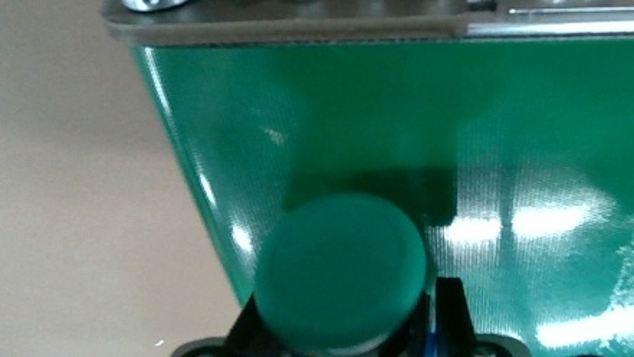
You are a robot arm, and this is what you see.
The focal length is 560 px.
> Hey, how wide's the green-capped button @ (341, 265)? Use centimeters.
3.8 centimeters
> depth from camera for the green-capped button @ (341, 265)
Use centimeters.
12.5 centimeters
